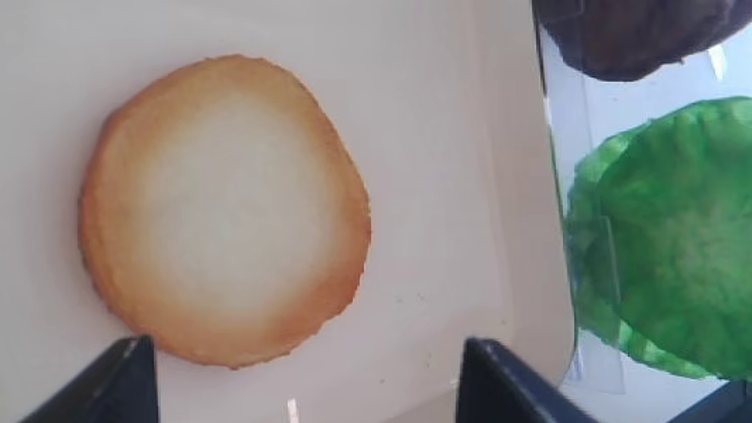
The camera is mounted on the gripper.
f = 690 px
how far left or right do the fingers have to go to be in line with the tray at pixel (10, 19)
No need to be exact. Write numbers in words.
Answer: Seventy-nine millimetres left
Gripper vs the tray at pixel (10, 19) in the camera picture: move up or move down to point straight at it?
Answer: Up
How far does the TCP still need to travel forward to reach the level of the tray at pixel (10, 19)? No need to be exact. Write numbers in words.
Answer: Ninety-one millimetres
